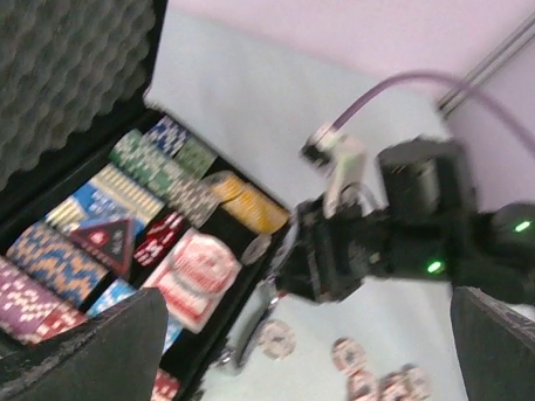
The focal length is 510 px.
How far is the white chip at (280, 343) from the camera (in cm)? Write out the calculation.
Actual size ≈ 4.0 cm
Edges: (263, 326), (291, 353)
Size in pixels = √((291 - 263)² + (353 - 326)²) = 39 px
Distance = focal length × actual size / size in pixels = 510 × 4.0 / 39 = 52.3 cm
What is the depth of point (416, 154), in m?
0.38
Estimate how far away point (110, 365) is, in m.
0.11
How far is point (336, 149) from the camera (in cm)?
44.6
